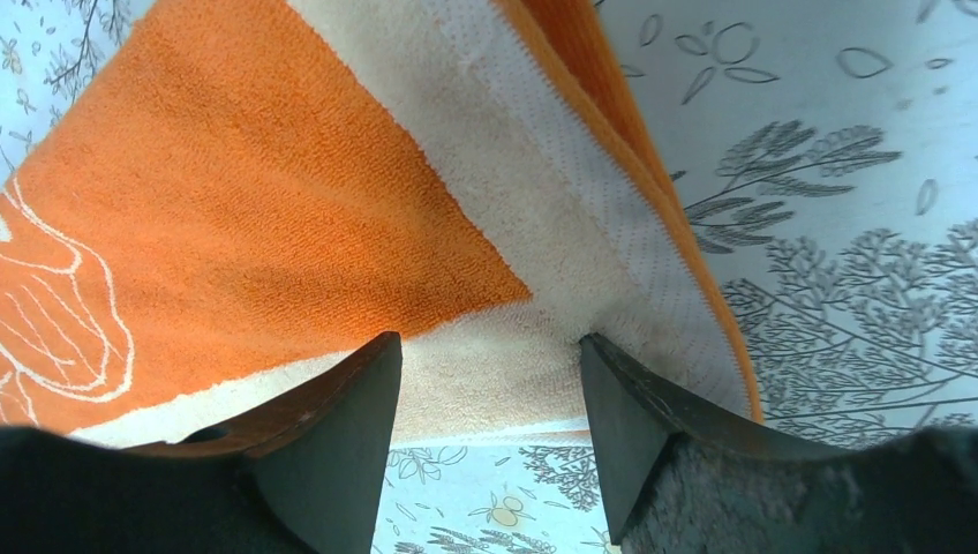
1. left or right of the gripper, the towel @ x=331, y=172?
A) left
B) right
A
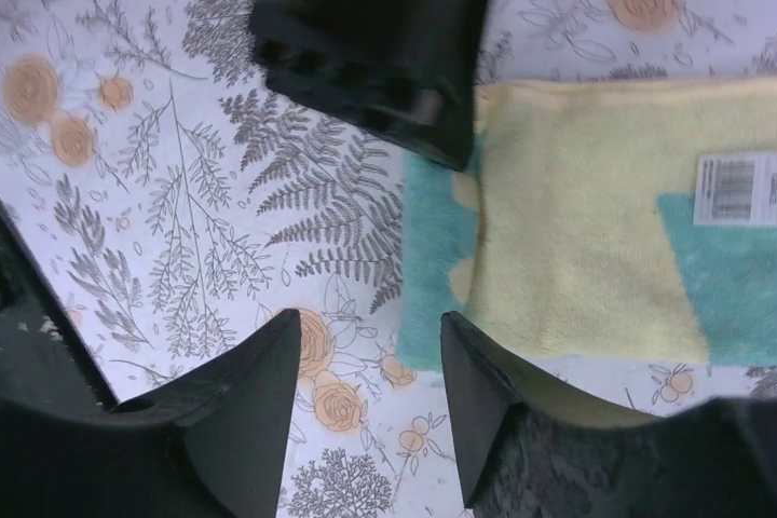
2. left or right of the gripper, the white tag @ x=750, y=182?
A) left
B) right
B
